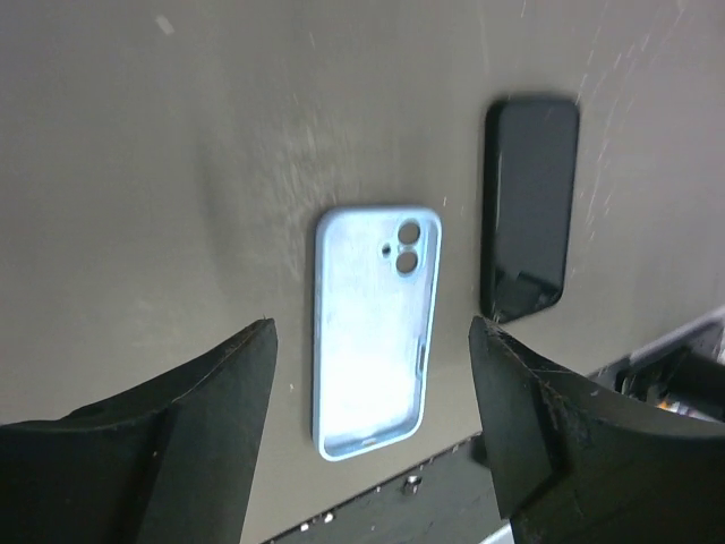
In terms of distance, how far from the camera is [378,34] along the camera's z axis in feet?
0.721

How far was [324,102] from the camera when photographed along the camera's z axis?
0.707 feet

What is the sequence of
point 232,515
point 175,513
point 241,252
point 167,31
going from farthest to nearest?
1. point 241,252
2. point 167,31
3. point 232,515
4. point 175,513

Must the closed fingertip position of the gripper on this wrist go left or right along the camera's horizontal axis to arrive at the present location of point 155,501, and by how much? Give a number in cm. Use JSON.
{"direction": "left", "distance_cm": 3.5}

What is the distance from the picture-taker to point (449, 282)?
0.290 metres

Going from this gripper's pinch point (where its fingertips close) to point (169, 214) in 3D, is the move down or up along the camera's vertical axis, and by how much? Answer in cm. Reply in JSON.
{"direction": "up", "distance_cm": 4.5}

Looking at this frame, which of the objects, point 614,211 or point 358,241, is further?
point 614,211

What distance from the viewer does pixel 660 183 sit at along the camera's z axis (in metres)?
0.384

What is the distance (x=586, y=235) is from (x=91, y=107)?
0.336 m

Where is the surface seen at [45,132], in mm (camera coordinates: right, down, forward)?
(-122, -53, 165)

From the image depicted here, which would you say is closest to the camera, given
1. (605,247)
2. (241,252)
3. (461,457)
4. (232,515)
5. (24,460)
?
(24,460)

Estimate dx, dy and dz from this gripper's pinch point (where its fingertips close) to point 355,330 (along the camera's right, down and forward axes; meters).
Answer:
(-0.009, 0.015, 0.111)

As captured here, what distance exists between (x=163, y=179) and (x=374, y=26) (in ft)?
0.412

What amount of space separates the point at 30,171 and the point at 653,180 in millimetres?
431

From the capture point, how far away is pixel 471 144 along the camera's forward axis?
26.8 cm

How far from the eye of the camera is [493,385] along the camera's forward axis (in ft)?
0.389

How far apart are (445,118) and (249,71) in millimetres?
113

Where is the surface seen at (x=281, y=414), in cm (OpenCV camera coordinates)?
(-5.0, 8.1, 25.3)

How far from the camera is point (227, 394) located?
0.330 feet

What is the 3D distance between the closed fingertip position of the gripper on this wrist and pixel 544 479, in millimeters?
76

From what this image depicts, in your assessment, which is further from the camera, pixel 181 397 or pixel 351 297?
pixel 351 297

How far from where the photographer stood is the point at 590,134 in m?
0.320

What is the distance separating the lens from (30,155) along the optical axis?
165 mm

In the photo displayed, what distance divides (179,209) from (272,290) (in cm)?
6.1

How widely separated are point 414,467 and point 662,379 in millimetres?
314

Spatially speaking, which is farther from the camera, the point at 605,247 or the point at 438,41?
the point at 605,247

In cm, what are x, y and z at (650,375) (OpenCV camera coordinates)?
(29.4, 10.7, 45.6)
